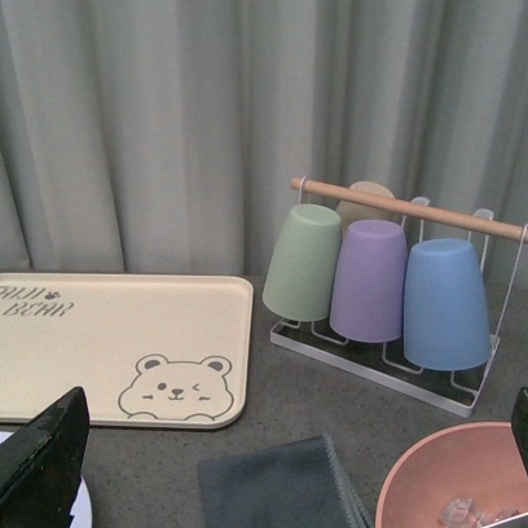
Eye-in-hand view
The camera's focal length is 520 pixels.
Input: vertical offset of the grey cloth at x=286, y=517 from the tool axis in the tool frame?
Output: down: 28.7 cm
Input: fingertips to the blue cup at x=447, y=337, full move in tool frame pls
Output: right: 16.7 cm, down: 19.8 cm, forward: 29.6 cm
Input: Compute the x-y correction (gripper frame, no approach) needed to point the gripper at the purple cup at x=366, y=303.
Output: right: 10.4 cm, down: 19.3 cm
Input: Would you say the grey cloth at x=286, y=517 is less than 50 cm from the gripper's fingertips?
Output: yes
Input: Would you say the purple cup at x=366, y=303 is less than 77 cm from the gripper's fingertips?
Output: yes
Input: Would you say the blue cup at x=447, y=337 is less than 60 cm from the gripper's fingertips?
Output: yes
